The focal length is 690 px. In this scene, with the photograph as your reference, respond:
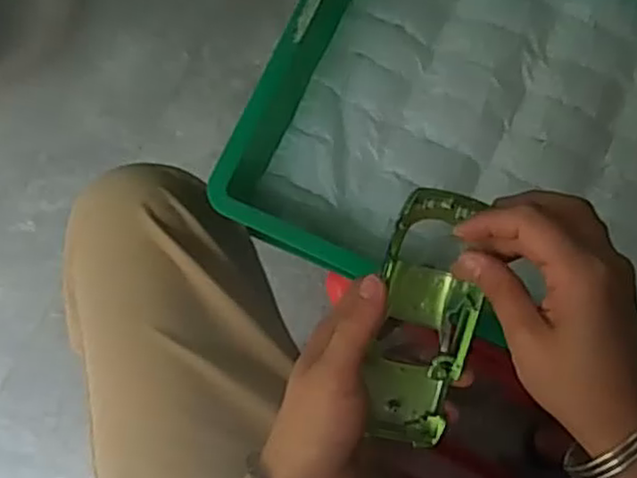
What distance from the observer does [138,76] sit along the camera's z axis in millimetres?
1111

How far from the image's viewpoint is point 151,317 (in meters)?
0.490

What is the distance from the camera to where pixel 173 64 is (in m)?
1.115

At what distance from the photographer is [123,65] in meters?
1.111

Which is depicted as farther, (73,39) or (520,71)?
(73,39)

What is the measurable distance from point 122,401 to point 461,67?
0.382 m

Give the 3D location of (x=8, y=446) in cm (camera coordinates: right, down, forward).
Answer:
(-43.3, 29.8, 101.4)

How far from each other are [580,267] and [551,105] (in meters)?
0.343

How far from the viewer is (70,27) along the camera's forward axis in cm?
109.9

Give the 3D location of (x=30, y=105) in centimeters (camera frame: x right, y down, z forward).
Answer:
(-41.9, -19.3, 109.4)

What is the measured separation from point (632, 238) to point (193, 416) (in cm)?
37.6

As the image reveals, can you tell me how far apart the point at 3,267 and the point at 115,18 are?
1.336 feet

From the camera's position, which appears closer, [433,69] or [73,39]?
[433,69]

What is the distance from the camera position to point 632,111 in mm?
586

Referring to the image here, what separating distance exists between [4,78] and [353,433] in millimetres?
944

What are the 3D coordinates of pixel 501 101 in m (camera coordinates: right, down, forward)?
(0.160, -0.116, 0.589)

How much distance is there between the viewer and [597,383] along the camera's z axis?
0.934 feet

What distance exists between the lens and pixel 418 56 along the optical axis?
0.602 metres

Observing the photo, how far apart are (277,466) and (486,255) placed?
14.2 cm

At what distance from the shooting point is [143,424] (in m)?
0.461
